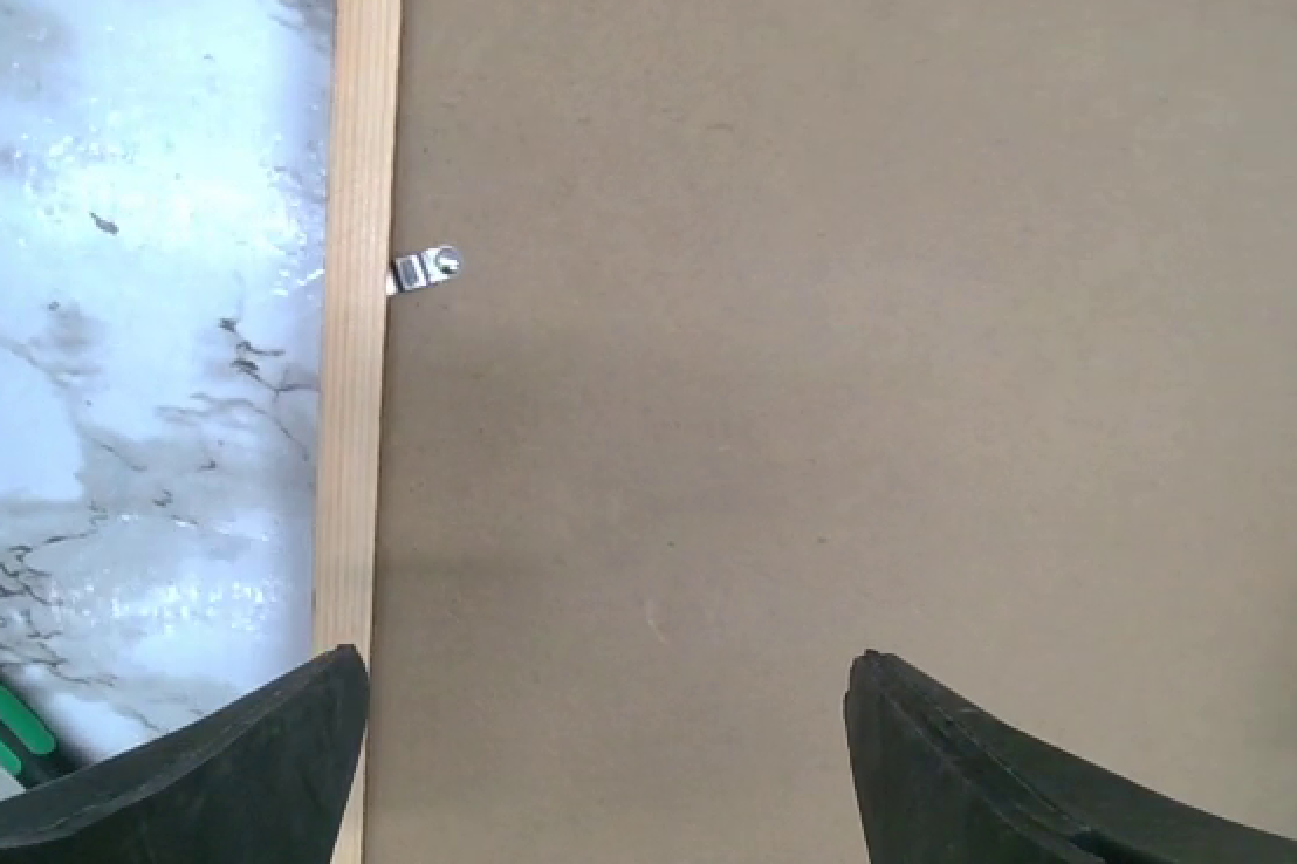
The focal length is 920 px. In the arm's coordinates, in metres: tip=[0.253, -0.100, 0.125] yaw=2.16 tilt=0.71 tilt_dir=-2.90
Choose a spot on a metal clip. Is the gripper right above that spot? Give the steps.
Metal clip: at (413, 270)
Where the gripper would land: (515, 547)
Gap right in the image ≈ -0.024 m
Gap up in the image ≈ 0.072 m
Image right, in the arm's axes = (cos(yaw), sin(yaw)) = (cos(2.16), sin(2.16)) = (-0.556, 0.831)
Image up, in the arm's axes = (-sin(yaw), cos(yaw)) = (-0.831, -0.556)
Move = gap right × image right + gap up × image up = -0.024 × (-0.556, 0.831) + 0.072 × (-0.831, -0.556) = (-0.046, -0.060) m
Goal = tip + move = (0.253, -0.100) + (-0.046, -0.060) = (0.207, -0.160) m
Length of the move = √((-0.046)² + (-0.060)²) = 0.076 m
Lined up (within 0.02 m)? 0.076 ≥ 0.02, so no
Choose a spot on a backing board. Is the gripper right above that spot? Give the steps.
Backing board: at (942, 328)
Where the gripper would land: (515, 547)
Gap right in the image ≈ 0.127 m
Gap up in the image ≈ 0.059 m
Image right, in the arm's axes = (cos(yaw), sin(yaw)) = (cos(2.16), sin(2.16)) = (-0.556, 0.831)
Image up, in the arm's axes = (-sin(yaw), cos(yaw)) = (-0.831, -0.556)
Move = gap right × image right + gap up × image up = 0.127 × (-0.556, 0.831) + 0.059 × (-0.831, -0.556) = (-0.120, 0.073) m
Goal = tip + move = (0.253, -0.100) + (-0.120, 0.073) = (0.133, -0.027) m
Length of the move = √((-0.120)² + 0.073²) = 0.140 m
Lined up (within 0.02 m)? 0.140 ≥ 0.02, so no
